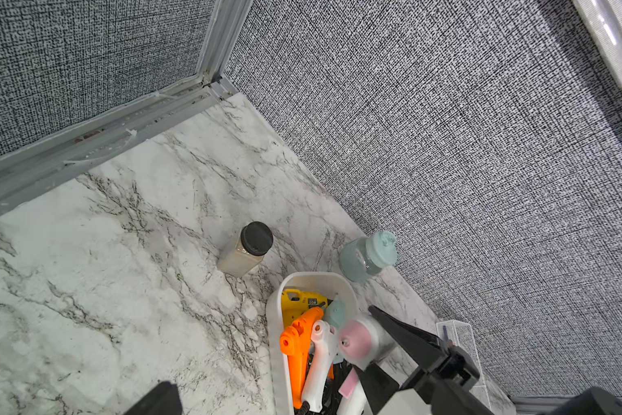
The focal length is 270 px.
toward the pink nozzle, the camera-relative depth direction for the pale teal bottle: closer
In this photo, the way the pale teal bottle must go, left or right, to reach the black lid is left.
Left/right direction to push the black lid to the pink nozzle: right.
The way the pink nozzle must go, vertically in the frame, to land at the pale teal bottle is up.
